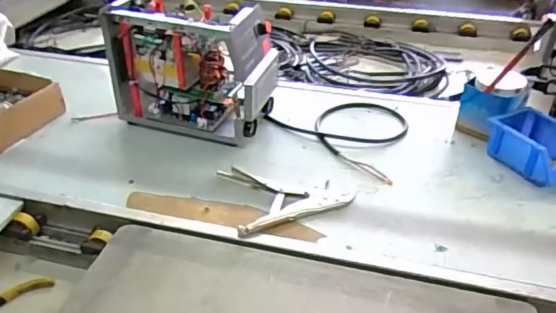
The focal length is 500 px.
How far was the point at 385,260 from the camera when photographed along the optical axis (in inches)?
28.26

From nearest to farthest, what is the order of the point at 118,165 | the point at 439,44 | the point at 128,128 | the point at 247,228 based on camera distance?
the point at 247,228 → the point at 118,165 → the point at 128,128 → the point at 439,44

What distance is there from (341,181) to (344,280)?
0.217 m

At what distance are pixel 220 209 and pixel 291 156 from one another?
0.635 feet

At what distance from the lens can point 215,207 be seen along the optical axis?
0.790m

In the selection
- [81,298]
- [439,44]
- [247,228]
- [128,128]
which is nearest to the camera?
[81,298]

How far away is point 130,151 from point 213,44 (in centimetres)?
25.3

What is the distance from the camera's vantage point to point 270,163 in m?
0.896

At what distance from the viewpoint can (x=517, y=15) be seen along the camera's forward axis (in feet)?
5.392

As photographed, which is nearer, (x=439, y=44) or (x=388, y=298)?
(x=388, y=298)

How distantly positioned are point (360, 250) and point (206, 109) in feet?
1.347

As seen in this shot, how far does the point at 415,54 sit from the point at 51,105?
3.142 ft

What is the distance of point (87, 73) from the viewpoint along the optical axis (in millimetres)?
1366

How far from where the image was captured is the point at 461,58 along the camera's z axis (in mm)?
1526

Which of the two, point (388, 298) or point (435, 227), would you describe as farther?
point (435, 227)

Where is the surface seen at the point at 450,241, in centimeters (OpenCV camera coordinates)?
(25.7, 12.7, 75.2)

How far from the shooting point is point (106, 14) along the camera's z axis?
2.874ft

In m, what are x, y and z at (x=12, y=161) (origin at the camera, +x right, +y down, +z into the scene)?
(-0.477, 0.009, 0.883)

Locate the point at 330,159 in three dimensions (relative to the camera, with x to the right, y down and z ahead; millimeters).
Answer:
(95, 6, 916)

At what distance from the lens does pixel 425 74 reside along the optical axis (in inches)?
53.43

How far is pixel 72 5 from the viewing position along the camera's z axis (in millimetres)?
1707

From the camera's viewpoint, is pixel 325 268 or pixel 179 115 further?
pixel 179 115

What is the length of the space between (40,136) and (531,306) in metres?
0.873
